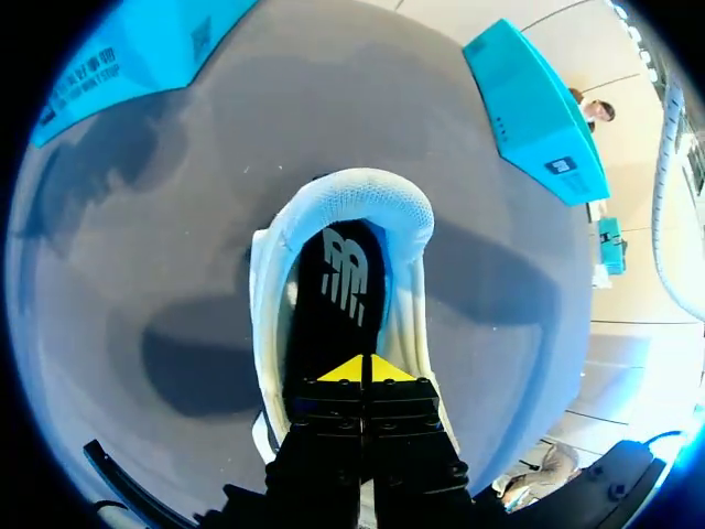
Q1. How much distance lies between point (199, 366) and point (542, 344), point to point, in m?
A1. 0.490 m

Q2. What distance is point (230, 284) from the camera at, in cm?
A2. 14.3 cm

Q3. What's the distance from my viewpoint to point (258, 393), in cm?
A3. 14.6 cm

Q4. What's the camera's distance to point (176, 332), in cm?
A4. 12.3 cm

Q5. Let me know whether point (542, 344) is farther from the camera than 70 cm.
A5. no

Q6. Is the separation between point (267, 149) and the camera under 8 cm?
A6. no

